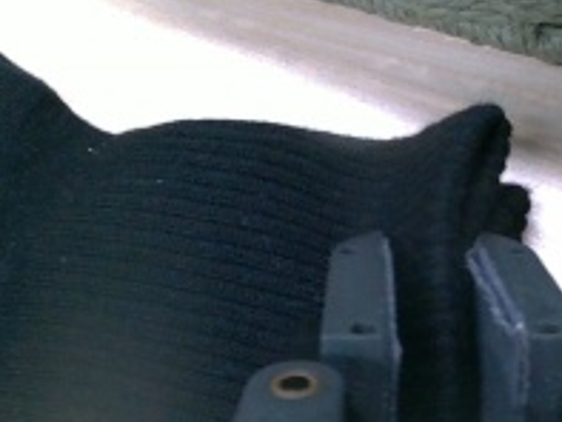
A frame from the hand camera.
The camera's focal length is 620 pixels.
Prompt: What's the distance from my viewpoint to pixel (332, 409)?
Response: 6.3 cm.

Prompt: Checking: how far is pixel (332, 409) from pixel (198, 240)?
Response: 5.3 cm.

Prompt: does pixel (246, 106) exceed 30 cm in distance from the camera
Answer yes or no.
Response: No.

